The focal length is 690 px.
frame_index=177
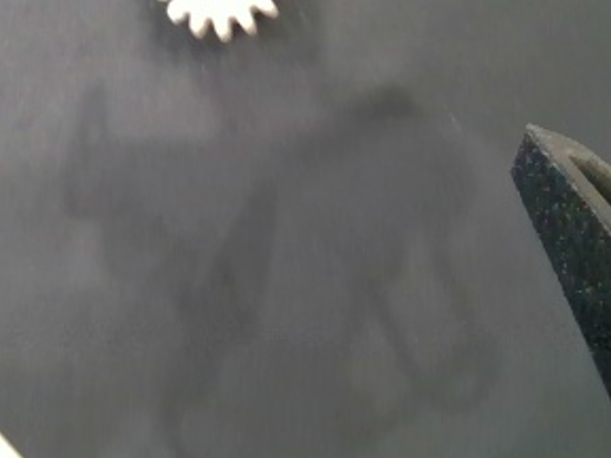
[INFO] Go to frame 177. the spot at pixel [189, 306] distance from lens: 264 millimeters
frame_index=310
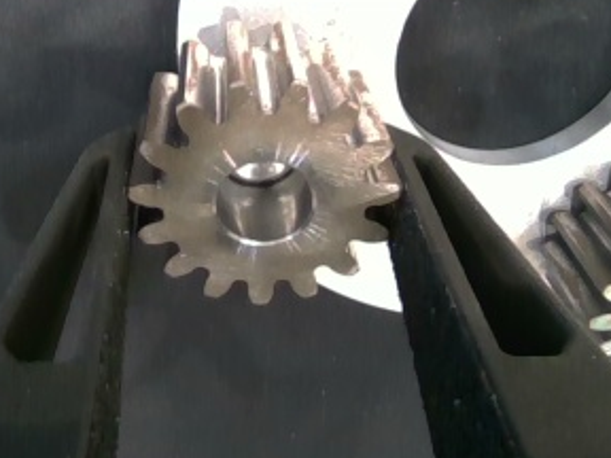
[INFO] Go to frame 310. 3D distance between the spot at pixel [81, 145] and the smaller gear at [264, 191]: 63 millimeters
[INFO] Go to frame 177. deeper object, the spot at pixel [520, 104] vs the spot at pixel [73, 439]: The spot at pixel [73, 439]
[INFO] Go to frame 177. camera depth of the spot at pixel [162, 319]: 266 millimeters
